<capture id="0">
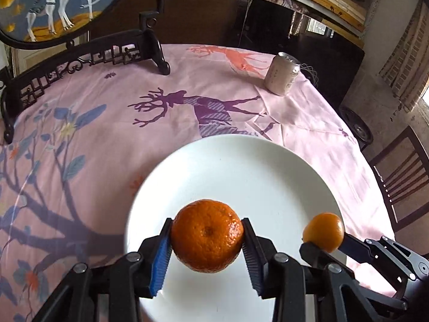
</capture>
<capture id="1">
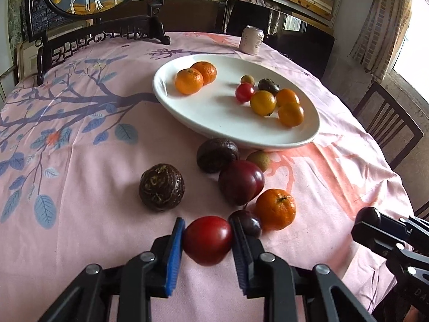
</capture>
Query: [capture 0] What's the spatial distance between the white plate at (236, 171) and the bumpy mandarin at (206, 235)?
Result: around 144 mm
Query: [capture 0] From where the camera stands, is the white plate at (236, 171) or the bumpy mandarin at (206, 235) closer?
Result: the bumpy mandarin
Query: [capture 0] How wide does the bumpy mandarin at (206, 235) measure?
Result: around 42 mm
